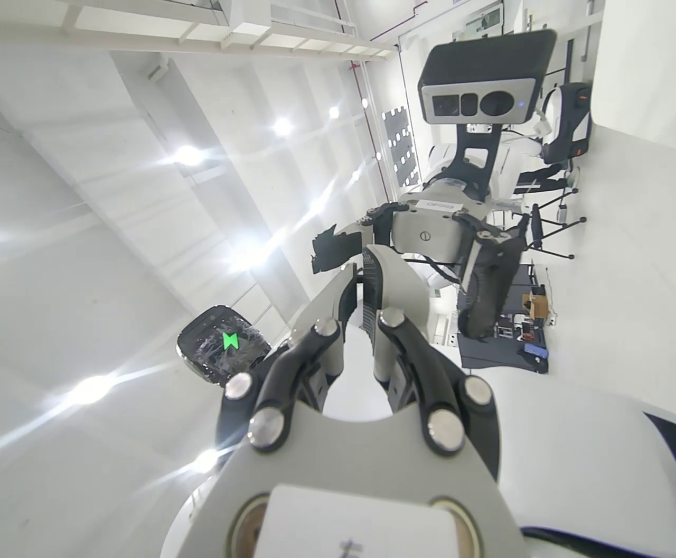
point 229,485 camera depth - 5 cm
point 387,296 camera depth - 10 cm
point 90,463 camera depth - 295 cm
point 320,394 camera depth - 8 cm
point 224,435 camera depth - 6 cm
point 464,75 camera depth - 13 cm
